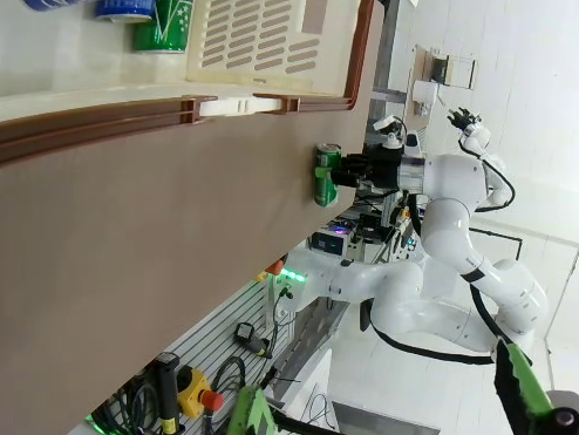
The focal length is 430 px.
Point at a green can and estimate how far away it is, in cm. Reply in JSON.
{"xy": [328, 153], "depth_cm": 85.6}
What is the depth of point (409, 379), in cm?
422.8
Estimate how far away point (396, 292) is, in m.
1.049
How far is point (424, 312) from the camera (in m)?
1.049
